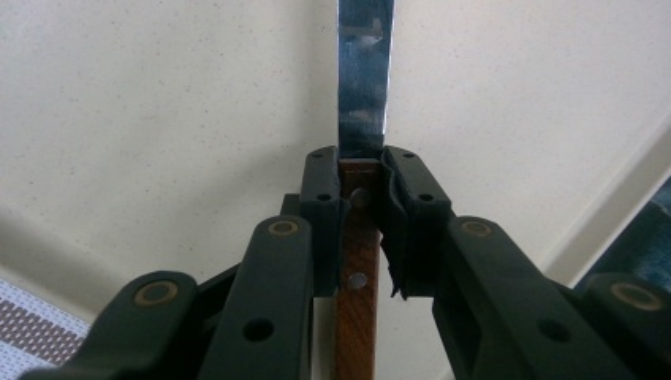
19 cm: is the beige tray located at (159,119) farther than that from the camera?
No
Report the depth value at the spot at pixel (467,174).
It's about 13.3 cm away.
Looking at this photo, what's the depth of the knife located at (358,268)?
10.2 cm from the camera.
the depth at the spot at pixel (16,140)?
9.1 cm from the camera.
